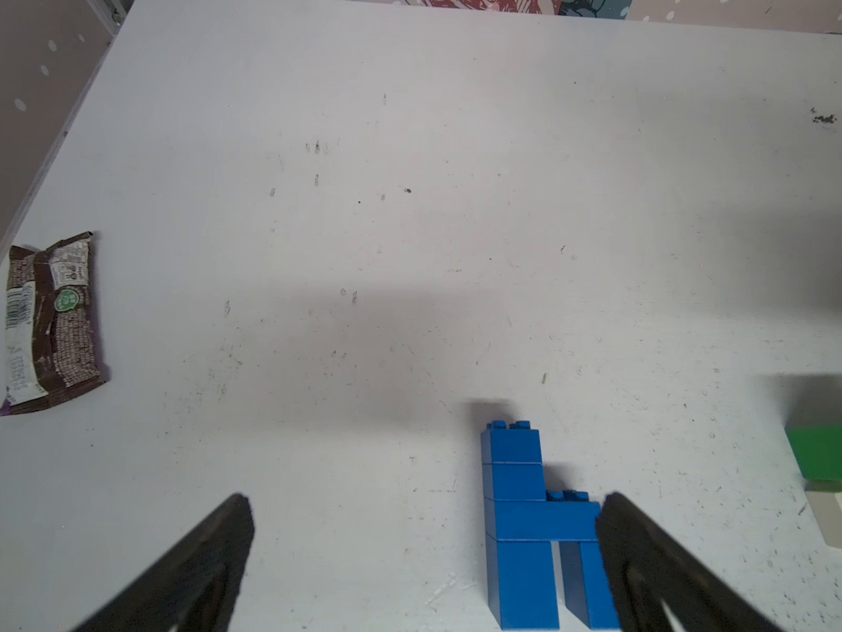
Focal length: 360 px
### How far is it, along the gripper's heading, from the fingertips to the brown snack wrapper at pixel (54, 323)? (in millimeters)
Around 157 mm to go.

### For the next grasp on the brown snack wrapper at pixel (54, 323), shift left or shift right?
left

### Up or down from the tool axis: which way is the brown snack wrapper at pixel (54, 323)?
Go down.

